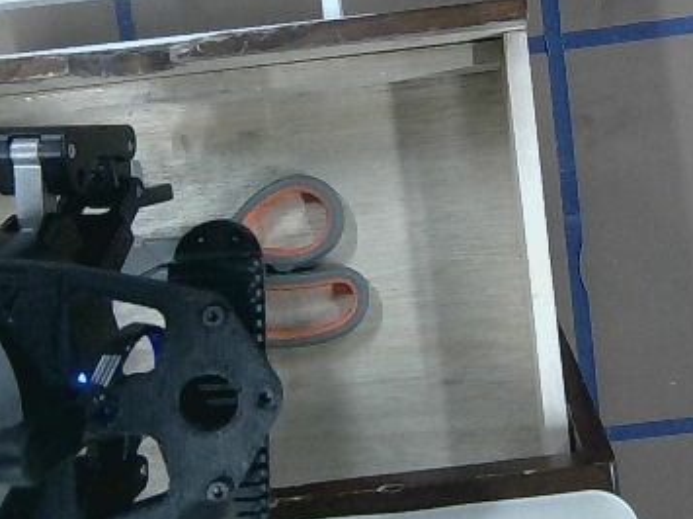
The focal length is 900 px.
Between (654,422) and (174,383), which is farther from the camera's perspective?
(654,422)

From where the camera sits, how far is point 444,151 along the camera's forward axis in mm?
409

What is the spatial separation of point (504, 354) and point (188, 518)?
294 mm

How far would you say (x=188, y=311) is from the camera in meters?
0.244

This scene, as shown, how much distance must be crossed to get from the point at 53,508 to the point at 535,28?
0.369m

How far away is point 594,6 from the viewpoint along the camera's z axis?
1.623 feet

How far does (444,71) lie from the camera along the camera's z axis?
38.1 centimetres

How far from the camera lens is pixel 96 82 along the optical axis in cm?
38.4

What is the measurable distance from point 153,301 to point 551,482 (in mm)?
174

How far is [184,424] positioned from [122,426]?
16 mm

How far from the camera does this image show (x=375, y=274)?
424 millimetres

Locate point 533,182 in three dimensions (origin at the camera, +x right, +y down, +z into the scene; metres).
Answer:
(0.077, -0.032, 0.366)

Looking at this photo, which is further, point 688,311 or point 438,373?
point 688,311

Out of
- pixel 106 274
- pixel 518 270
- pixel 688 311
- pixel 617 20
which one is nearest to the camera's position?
pixel 106 274

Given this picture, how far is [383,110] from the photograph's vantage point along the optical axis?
1.341 ft

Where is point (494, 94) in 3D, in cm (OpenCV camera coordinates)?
(6.7, -7.5, 40.1)

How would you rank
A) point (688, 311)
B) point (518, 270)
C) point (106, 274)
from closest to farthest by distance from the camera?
point (106, 274), point (518, 270), point (688, 311)

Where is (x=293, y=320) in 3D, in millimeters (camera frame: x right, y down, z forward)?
(-24, 28, 431)

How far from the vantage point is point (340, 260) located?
42.5 cm

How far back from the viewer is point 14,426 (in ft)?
0.733

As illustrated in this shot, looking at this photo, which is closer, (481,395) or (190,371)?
(190,371)

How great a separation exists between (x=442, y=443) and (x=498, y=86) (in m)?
0.169
